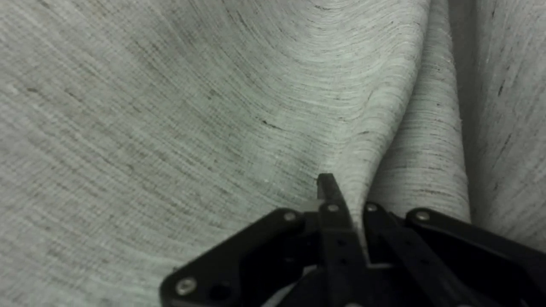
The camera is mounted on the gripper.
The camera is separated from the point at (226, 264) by 9.5 cm.
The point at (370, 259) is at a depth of 11.1 cm.
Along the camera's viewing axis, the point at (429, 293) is 7.6 cm out.
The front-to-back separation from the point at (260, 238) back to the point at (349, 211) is 2.1 cm.
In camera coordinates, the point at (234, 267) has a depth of 9.3 cm.
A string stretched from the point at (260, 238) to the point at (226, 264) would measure 1.6 cm.
